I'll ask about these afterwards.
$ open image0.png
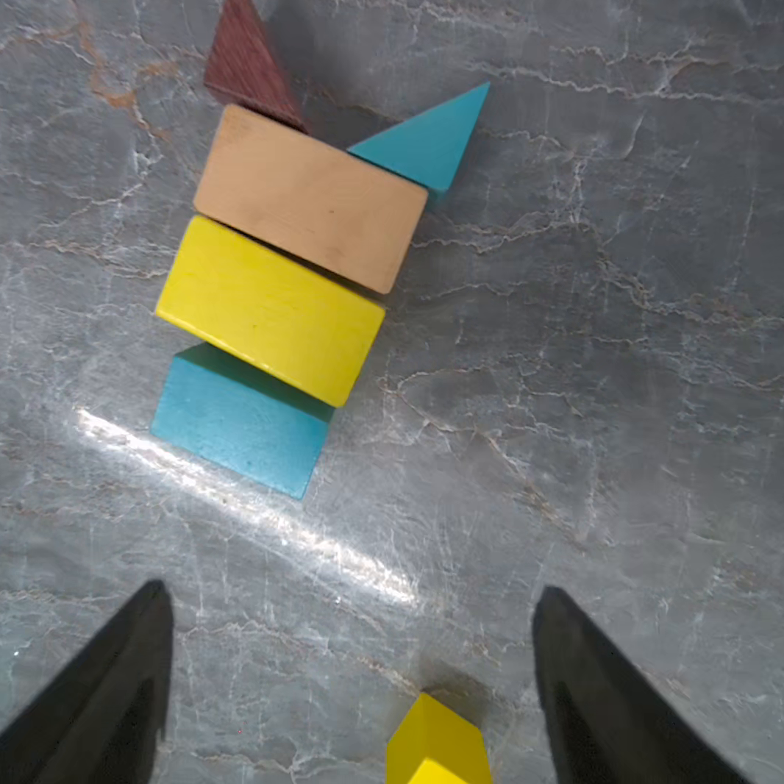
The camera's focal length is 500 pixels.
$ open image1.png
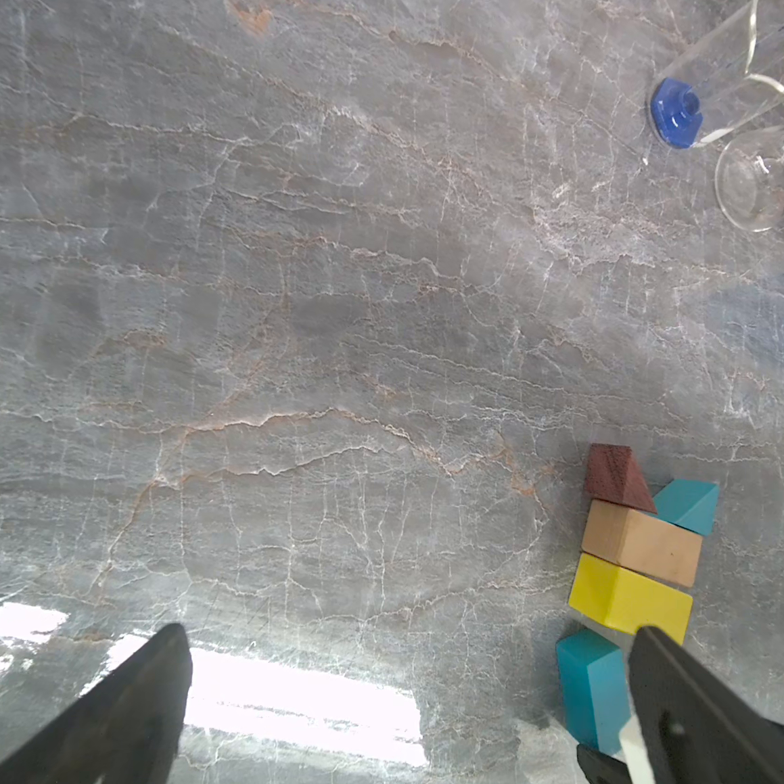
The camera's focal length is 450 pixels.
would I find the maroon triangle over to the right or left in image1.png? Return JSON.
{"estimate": "right"}
